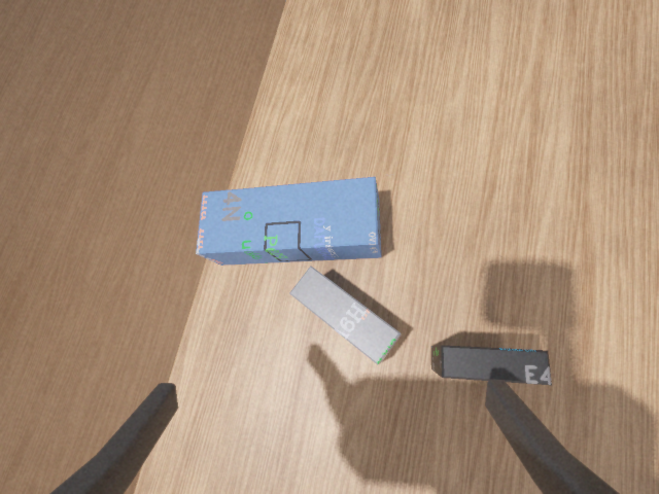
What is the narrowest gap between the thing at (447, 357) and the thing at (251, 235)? 5.8 cm
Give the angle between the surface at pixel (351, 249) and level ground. 89 degrees
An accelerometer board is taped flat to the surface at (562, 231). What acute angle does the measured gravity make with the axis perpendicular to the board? 0 degrees
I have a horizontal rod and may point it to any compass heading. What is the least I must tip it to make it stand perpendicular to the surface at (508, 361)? 90 degrees
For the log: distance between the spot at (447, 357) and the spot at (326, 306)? 6.8 cm
